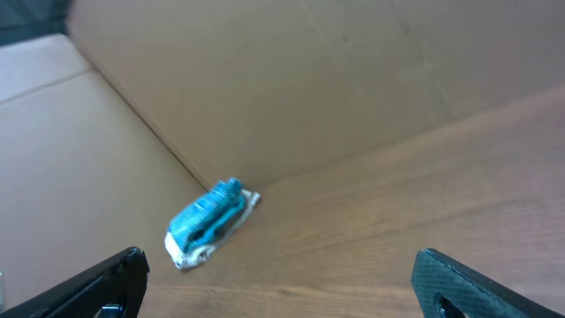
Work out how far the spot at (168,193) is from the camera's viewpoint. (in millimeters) Roughly 1068 millimeters from the viewpoint.
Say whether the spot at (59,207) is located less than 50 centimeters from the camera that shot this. nope
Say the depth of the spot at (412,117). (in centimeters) About 58.3 centimeters.
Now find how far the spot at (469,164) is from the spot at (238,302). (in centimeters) Close to 42.4 centimeters.
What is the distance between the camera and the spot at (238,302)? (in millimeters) The spot at (238,302) sits about 477 millimeters away.
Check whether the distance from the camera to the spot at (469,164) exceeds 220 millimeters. yep
